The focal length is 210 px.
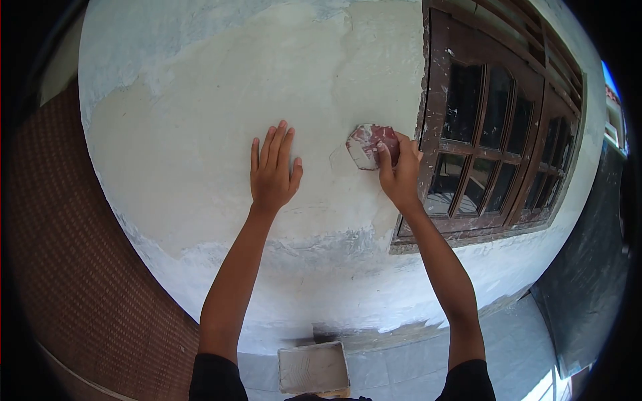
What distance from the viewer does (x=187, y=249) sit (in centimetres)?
52.9

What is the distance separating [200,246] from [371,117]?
554mm

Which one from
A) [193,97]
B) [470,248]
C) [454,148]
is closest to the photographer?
[193,97]

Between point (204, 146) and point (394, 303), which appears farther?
point (394, 303)

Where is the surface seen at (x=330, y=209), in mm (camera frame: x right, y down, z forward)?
(21, 8, 460)

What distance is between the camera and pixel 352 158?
0.39 meters

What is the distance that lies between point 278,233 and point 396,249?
34.0cm

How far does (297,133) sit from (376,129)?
14.1 centimetres

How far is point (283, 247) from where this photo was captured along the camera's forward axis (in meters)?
0.52

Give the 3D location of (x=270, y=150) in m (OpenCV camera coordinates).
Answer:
(-0.089, -0.098, 0.347)

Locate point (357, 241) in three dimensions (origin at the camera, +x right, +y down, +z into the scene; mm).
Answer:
(94, 93, 517)

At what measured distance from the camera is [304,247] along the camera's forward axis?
52.3cm

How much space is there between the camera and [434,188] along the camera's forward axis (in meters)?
3.57

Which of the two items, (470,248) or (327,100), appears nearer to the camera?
(327,100)

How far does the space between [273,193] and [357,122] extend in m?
0.20

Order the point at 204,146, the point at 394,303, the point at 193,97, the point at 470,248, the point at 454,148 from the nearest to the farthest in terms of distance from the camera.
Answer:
the point at 193,97 < the point at 204,146 < the point at 454,148 < the point at 470,248 < the point at 394,303

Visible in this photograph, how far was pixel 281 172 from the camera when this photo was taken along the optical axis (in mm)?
365

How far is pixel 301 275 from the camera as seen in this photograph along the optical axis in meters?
0.59

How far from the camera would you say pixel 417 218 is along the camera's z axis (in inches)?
13.18

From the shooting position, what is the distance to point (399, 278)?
63.3 cm

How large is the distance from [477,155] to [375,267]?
44.4 centimetres

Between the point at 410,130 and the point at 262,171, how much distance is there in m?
0.29
